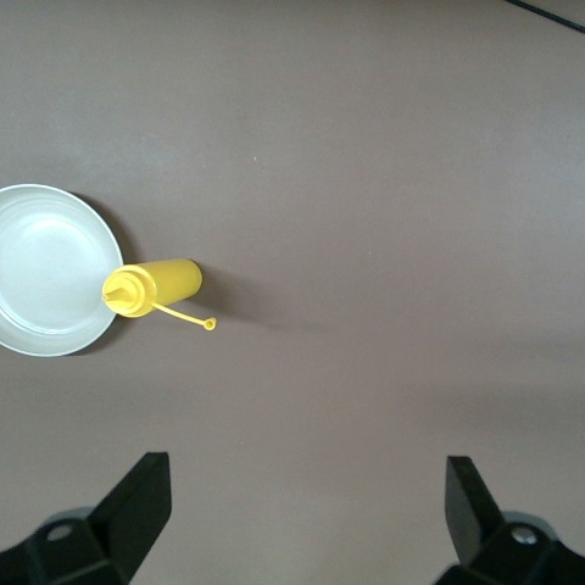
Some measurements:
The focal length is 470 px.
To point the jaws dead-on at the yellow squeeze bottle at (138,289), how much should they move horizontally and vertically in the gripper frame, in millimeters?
left: 166, up: 35
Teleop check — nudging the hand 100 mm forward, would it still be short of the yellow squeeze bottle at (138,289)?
Yes.
